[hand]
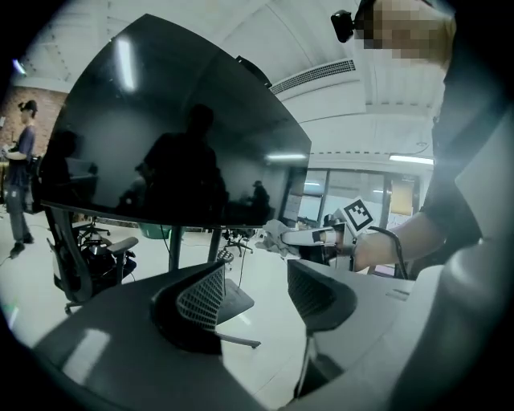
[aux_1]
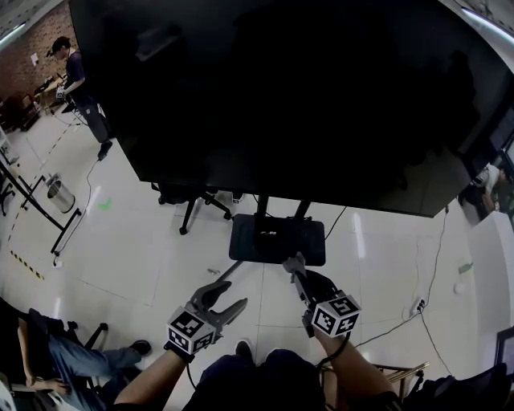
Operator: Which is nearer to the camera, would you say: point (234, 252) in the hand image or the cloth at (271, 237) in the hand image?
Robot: cloth at (271, 237) in the hand image
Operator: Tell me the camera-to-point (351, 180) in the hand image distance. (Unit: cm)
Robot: 293
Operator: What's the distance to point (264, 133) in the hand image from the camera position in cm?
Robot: 52
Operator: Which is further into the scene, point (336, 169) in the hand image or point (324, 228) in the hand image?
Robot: point (336, 169) in the hand image
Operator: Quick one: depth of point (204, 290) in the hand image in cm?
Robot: 6
